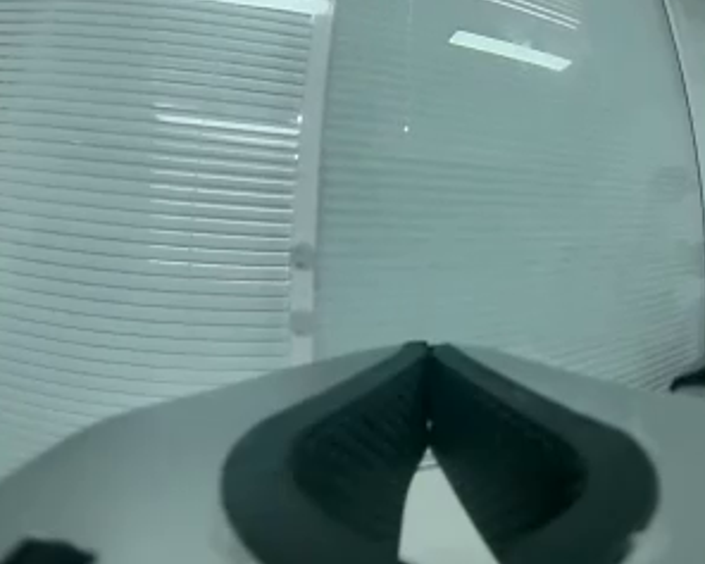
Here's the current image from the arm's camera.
camera-to-point at [627, 272] distance - 68.3 centimeters
line length the point at [627, 272] to the point at [468, 155] - 48.6 centimeters
camera depth of the point at [565, 96] - 60.8 centimeters
